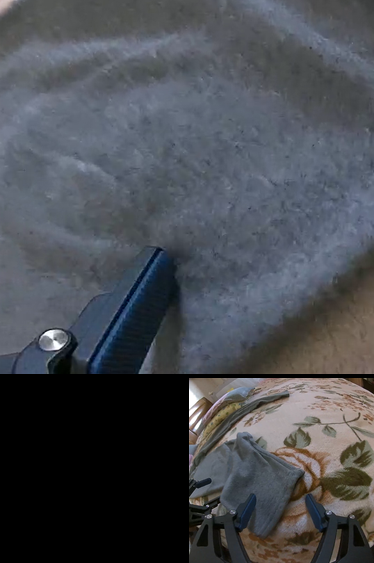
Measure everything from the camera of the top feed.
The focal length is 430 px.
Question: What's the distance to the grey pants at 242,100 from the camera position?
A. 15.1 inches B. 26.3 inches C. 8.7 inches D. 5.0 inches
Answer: D. 5.0 inches

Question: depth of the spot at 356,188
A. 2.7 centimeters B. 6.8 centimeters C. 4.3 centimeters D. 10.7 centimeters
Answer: D. 10.7 centimeters

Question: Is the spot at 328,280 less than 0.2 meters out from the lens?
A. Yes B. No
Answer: A. Yes

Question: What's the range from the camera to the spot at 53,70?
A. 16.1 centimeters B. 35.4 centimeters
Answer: A. 16.1 centimeters

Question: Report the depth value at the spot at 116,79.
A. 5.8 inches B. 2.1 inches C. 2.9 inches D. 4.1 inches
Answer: A. 5.8 inches

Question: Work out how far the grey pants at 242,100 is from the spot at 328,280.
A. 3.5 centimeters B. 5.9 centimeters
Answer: B. 5.9 centimeters

